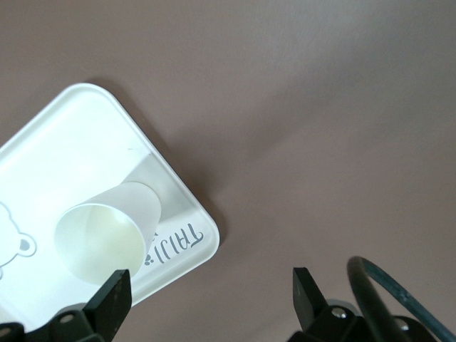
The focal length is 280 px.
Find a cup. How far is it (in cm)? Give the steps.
Location: (90, 249)
Edges: (94, 196), (132, 276)
Size in pixels = √((132 - 94)² + (276 - 196)²) = 89 px
Actual size ≈ 7.3 cm
Depth = focal length · actual size / size in pixels = 280 · 7.3 / 89 = 23.0 cm
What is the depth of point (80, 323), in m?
0.10
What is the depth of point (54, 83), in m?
0.27
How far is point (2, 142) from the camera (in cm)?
28.4
